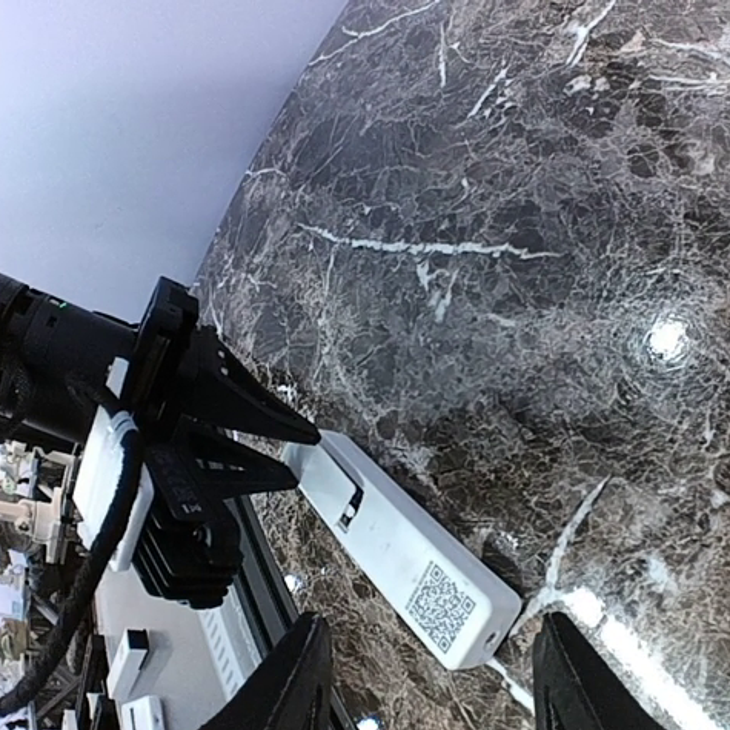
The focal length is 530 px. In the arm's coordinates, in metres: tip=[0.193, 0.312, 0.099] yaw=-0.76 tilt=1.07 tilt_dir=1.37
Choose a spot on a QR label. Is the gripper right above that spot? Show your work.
QR label: pixel (438, 606)
Spot straight below the gripper: (630, 603)
Offset right in the picture ≈ -0.067 m
Offset up in the picture ≈ 0.001 m
Picture right, in the arm's axes = (cos(yaw), sin(yaw)) = (cos(-0.76), sin(-0.76)) = (0.725, -0.689)
Picture up, in the arm's axes = (-sin(yaw), cos(yaw)) = (0.689, 0.725)
Move = offset right · picture right + offset up · picture up = -0.067 · (0.725, -0.689) + 0.001 · (0.689, 0.725) = (-0.048, 0.047) m
Goal = tip + move = (0.193, 0.312) + (-0.048, 0.047) = (0.145, 0.359) m
Distance to move = √((-0.048)² + 0.047²) = 0.067 m
Lined up (within 0.02 m)? 0.067 ≥ 0.02, so no
